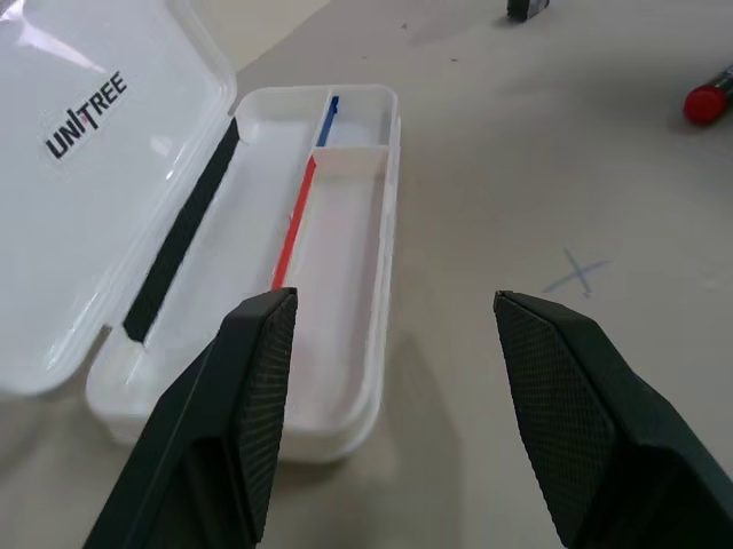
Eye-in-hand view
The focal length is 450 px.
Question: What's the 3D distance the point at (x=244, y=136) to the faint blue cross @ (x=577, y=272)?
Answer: ~18.9 cm

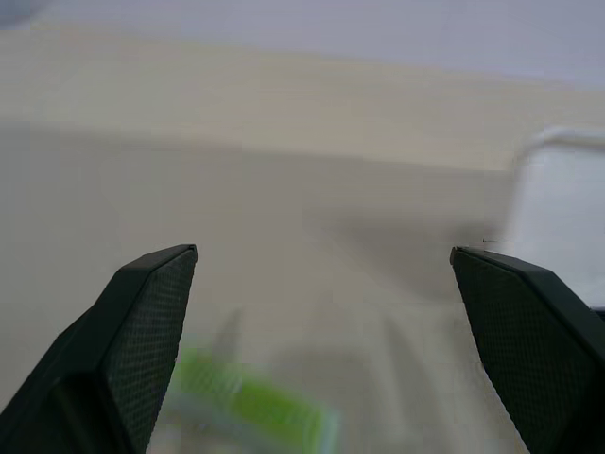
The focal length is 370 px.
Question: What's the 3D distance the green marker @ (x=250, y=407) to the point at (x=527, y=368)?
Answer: ~11.2 cm

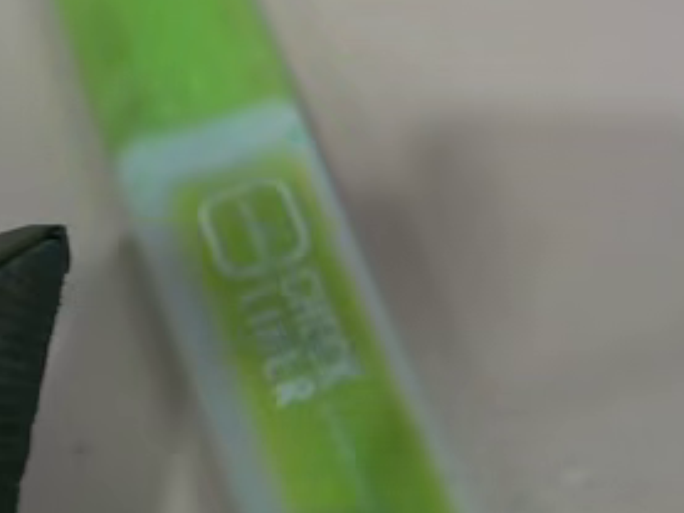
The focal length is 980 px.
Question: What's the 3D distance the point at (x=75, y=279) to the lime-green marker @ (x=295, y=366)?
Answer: ~3.0 cm

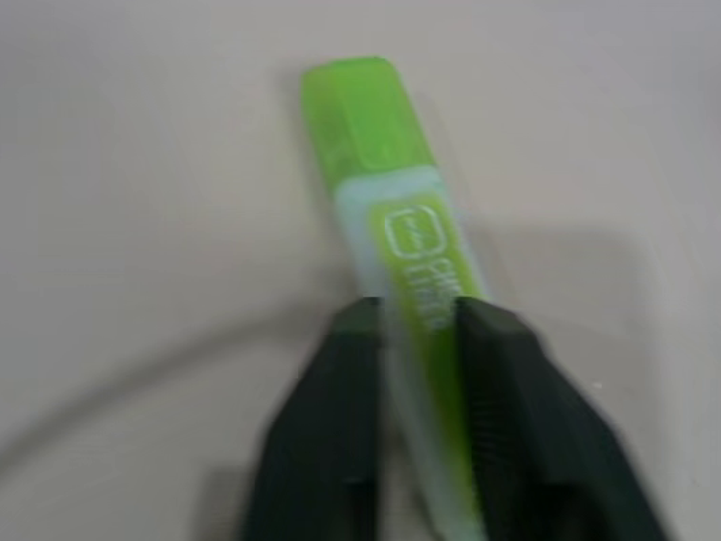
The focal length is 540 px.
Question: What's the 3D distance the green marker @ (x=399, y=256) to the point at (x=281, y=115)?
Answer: ~5.2 cm

